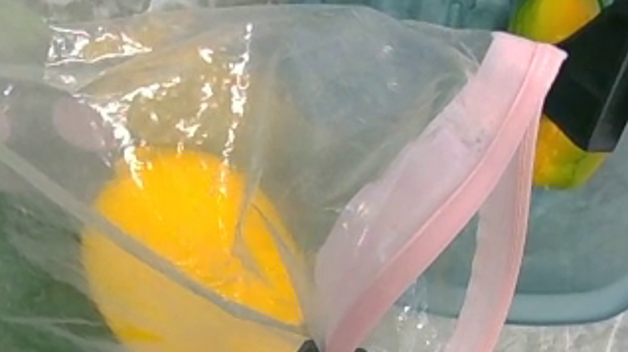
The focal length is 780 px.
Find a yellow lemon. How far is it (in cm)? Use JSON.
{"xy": [182, 204], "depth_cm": 26.3}
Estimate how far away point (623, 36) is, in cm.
32.9
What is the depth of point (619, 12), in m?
0.331
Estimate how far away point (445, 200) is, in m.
0.152
